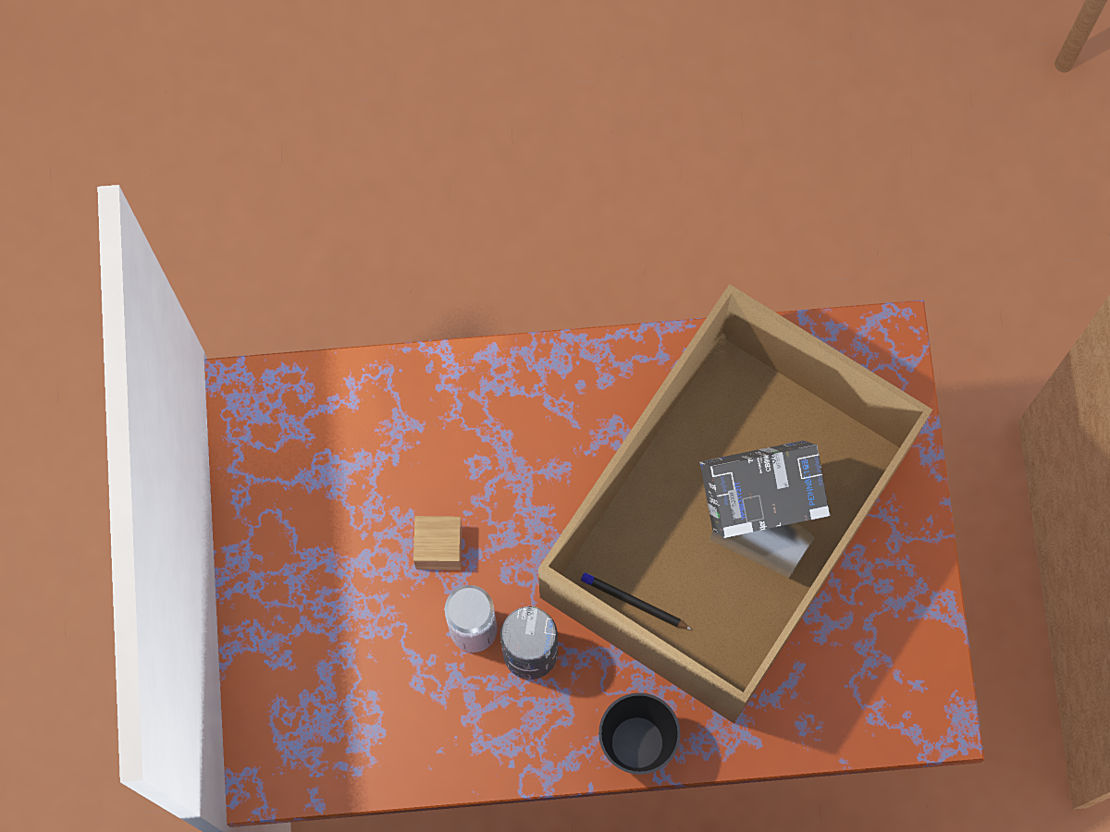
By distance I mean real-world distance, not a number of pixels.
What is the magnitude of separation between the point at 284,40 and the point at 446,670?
4.232 ft

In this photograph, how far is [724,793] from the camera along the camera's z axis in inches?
130.04

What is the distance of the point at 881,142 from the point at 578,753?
128.1 centimetres

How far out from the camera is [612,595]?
268.4 centimetres

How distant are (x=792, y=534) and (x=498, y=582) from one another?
33.8 centimetres

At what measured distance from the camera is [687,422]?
274.3 cm

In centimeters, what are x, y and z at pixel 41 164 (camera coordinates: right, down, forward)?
(-76.5, -37.5, 354.5)

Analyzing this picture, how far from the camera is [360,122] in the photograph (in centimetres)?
356.1

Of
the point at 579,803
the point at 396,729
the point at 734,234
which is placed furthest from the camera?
the point at 734,234

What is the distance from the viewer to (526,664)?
2.56 metres

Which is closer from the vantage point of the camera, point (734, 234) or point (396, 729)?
point (396, 729)

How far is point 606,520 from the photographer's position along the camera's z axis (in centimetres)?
271.3

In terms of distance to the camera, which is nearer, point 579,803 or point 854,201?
point 579,803

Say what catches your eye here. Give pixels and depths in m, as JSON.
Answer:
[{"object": "can", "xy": [471, 618], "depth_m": 2.552}, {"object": "cup", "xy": [639, 733], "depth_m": 2.650}]

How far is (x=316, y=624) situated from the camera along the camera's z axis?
268.6 cm

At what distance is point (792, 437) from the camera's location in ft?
8.98

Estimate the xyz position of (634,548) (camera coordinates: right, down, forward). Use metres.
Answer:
(0.090, 0.151, 2.705)

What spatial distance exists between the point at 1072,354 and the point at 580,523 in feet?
2.76
